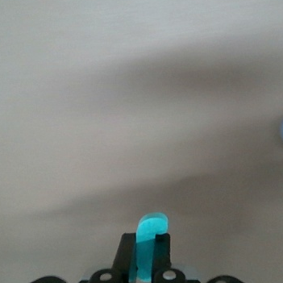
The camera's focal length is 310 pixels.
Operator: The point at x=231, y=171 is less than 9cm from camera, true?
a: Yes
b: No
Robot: b: No
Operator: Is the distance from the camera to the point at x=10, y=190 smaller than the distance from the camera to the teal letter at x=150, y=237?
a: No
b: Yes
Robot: a: No
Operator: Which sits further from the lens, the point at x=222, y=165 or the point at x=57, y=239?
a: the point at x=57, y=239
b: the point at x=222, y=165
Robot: a: the point at x=57, y=239
